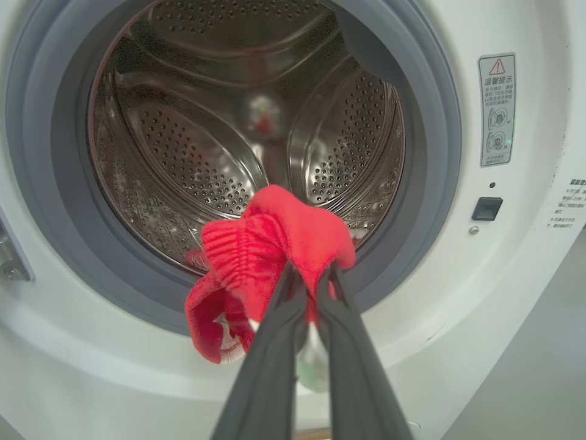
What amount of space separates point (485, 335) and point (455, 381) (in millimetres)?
89

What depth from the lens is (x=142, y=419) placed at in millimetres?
341

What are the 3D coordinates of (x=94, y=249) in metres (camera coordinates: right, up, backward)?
(-0.158, -0.024, -0.244)

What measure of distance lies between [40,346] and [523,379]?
781 mm

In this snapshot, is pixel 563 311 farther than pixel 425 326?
Yes

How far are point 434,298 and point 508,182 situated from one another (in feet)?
0.432

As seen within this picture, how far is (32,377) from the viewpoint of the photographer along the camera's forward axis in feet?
0.941

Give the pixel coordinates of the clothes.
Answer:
(262, 245)

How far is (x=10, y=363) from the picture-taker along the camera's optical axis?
27.5 cm

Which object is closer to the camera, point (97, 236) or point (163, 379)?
point (97, 236)

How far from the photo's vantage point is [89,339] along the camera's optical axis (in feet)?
0.941

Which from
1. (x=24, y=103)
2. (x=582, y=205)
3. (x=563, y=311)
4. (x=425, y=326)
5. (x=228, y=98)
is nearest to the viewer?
(x=24, y=103)

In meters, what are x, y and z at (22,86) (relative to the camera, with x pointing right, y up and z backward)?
(-0.156, 0.077, -0.170)

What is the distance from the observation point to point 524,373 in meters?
0.576

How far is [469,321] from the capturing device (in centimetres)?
29.0

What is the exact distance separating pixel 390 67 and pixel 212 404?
37.1cm

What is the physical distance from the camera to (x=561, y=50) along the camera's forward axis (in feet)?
0.538

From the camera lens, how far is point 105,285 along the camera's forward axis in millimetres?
255
